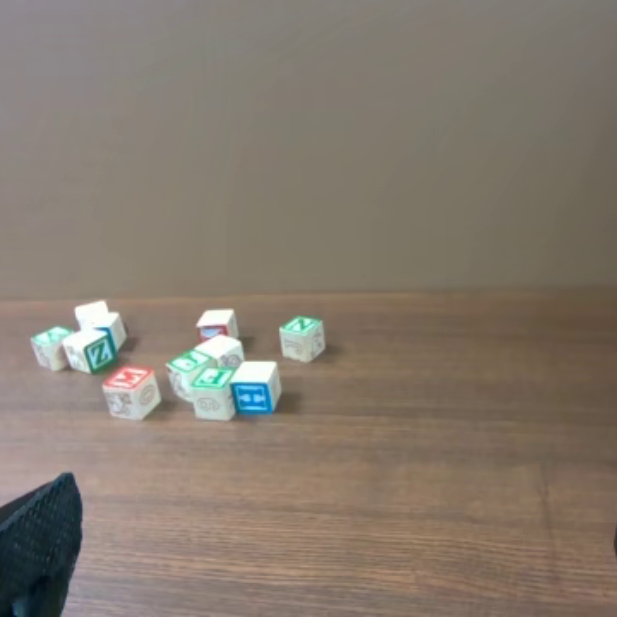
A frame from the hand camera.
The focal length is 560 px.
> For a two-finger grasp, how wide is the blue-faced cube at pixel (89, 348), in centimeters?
Maybe 4.1 cm.
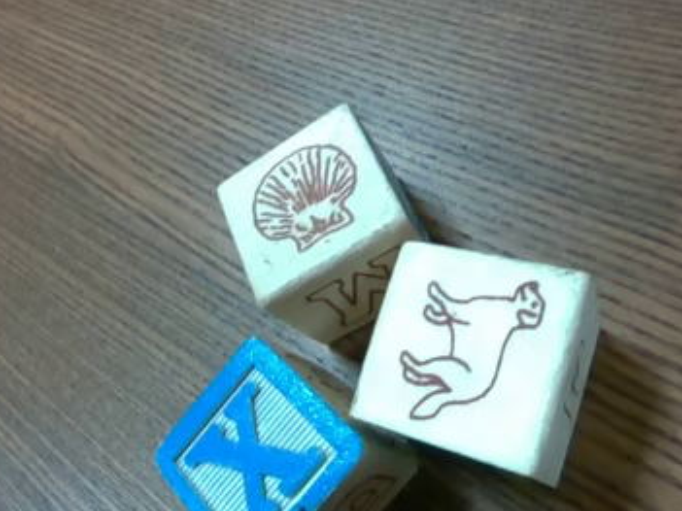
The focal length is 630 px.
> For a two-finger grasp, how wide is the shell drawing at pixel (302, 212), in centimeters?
Maybe 2.0 cm.
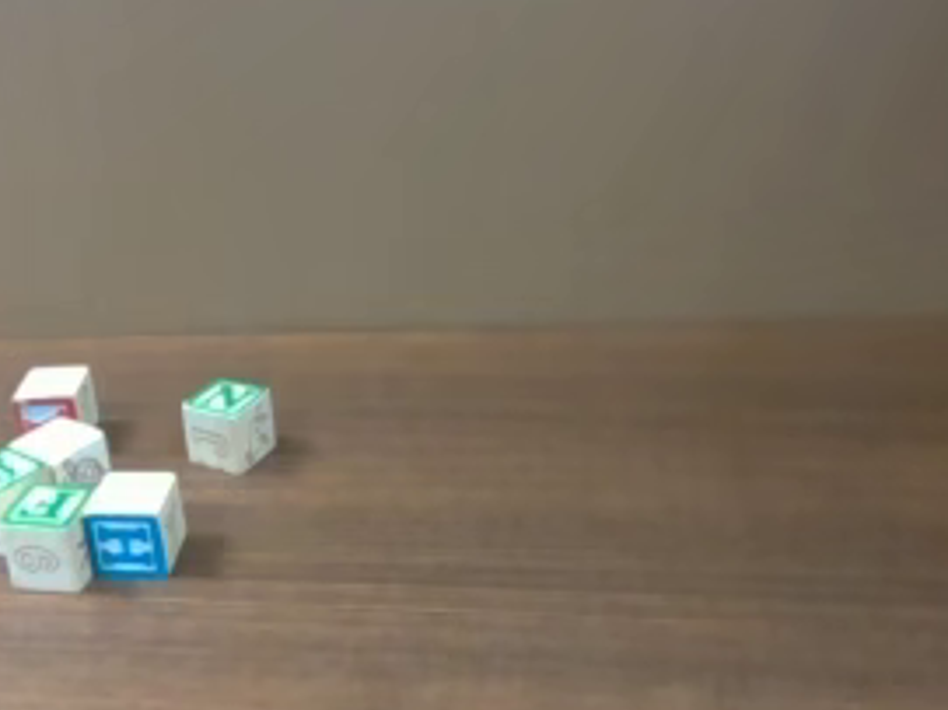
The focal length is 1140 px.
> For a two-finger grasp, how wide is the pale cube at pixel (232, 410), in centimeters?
Maybe 3.9 cm.
